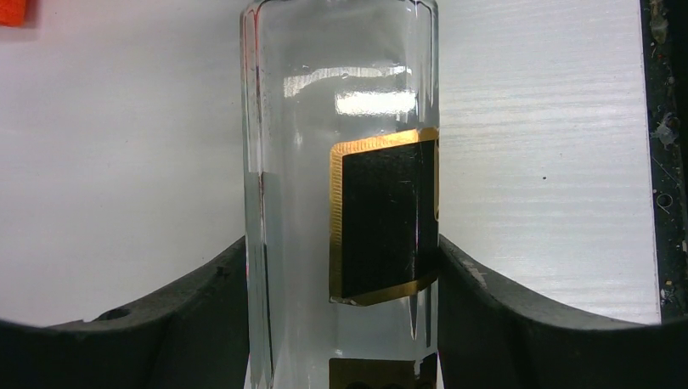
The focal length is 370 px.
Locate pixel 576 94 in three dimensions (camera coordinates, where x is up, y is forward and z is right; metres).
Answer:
(0.044, 0.158, 0.102)

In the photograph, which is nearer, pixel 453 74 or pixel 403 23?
pixel 403 23

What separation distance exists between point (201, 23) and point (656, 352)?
8.63 inches

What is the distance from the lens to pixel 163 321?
68 mm

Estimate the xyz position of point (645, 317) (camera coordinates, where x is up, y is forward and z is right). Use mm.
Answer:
(-52, 153, 129)

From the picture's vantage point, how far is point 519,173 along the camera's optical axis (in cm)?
16.3

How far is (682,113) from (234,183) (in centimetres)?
20.6

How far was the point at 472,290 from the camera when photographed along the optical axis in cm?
9.0

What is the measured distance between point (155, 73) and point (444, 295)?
0.614 feet

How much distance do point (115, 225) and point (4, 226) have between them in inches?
3.08

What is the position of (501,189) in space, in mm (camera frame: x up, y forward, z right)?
(2, 165, 71)

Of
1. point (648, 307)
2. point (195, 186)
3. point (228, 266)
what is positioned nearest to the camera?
point (228, 266)

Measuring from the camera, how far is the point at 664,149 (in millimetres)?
153

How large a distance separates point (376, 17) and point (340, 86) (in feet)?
0.079

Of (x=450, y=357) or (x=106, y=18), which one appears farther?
(x=106, y=18)

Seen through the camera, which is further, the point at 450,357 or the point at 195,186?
the point at 195,186

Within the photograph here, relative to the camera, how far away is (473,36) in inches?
6.58

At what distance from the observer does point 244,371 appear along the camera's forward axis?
11.2cm

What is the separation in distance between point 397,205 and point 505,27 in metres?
0.112

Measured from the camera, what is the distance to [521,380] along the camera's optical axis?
0.215ft

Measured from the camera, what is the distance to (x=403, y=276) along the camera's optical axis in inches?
4.36

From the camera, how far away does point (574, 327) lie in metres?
0.056

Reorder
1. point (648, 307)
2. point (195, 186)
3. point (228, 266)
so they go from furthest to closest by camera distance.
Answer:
point (195, 186) → point (648, 307) → point (228, 266)
